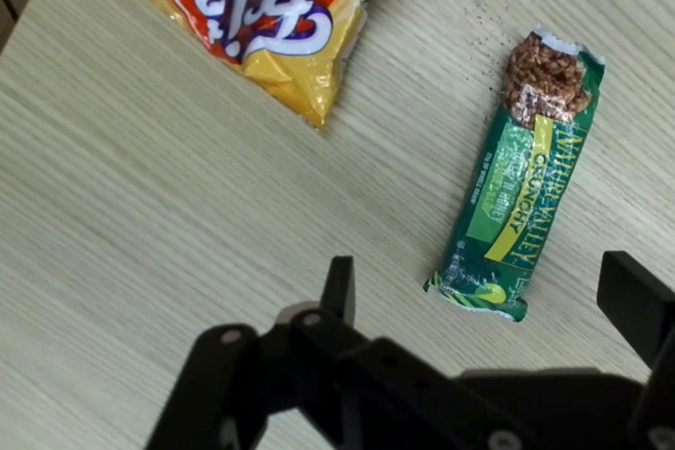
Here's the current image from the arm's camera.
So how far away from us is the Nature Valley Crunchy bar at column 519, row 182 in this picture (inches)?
7.9 inches
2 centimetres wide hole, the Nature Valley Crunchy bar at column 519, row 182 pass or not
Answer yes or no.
no
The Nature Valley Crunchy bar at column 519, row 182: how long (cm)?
12.3 centimetres
